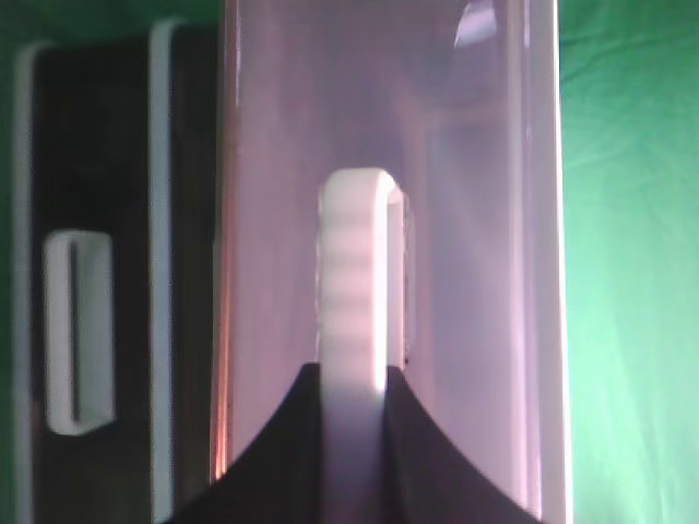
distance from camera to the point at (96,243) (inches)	12
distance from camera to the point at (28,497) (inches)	12
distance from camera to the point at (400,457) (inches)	3
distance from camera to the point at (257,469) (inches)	3
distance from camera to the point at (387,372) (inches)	4
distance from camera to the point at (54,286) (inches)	11
